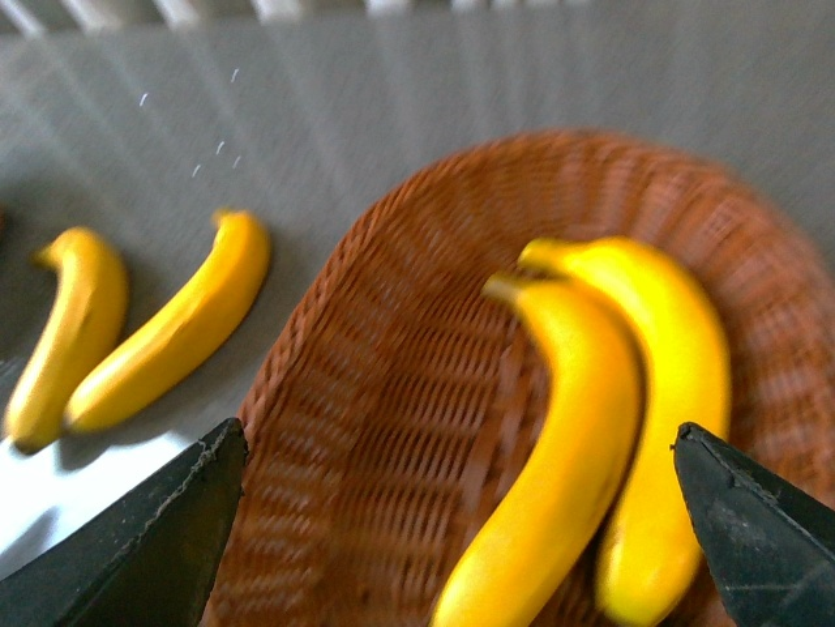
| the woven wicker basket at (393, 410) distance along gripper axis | 14.4 centimetres |
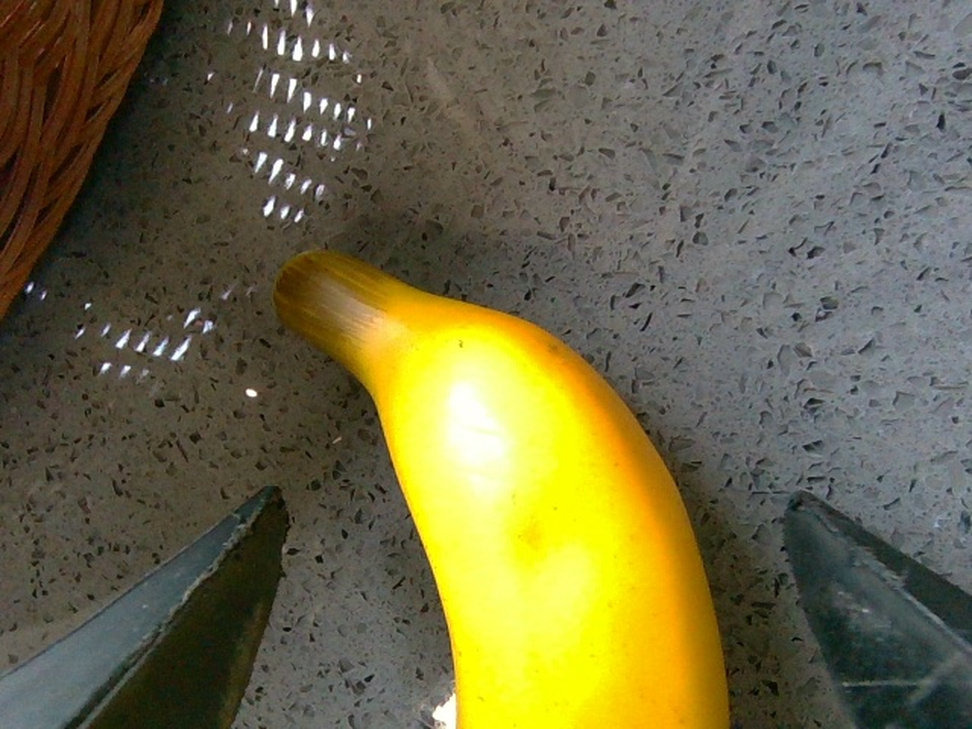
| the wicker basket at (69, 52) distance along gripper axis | 4.2 centimetres |
